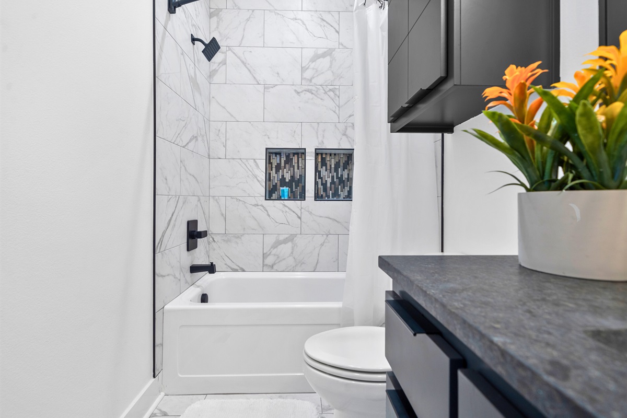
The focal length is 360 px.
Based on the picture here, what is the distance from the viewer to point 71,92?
1116 millimetres

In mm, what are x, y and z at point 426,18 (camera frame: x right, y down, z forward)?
(365, -616, 1148)

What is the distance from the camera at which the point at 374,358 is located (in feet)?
4.45

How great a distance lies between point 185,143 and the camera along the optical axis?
222 centimetres

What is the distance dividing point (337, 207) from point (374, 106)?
109 centimetres

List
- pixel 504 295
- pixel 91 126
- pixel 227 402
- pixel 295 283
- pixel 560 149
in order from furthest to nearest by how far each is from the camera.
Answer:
pixel 295 283, pixel 227 402, pixel 91 126, pixel 560 149, pixel 504 295

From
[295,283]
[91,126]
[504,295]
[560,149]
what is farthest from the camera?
[295,283]

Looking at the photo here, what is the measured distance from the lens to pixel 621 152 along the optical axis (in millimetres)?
539

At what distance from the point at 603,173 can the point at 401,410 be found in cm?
53

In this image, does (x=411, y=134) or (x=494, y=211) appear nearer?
(x=494, y=211)

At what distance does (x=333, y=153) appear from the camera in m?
2.91

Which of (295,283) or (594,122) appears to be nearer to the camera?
(594,122)

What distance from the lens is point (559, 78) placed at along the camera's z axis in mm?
998

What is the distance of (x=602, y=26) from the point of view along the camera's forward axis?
85 centimetres

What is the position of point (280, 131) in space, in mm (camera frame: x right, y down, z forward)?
(-259, -615, 2820)

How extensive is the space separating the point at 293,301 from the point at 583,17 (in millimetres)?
2314

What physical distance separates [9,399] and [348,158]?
245 centimetres

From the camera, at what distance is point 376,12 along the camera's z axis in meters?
1.89

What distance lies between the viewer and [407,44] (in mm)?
1352

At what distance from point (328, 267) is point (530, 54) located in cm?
208

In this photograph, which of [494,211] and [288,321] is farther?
[288,321]

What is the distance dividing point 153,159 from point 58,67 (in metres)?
0.73

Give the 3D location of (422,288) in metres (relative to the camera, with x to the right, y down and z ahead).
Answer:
(0.17, 0.12, 0.54)
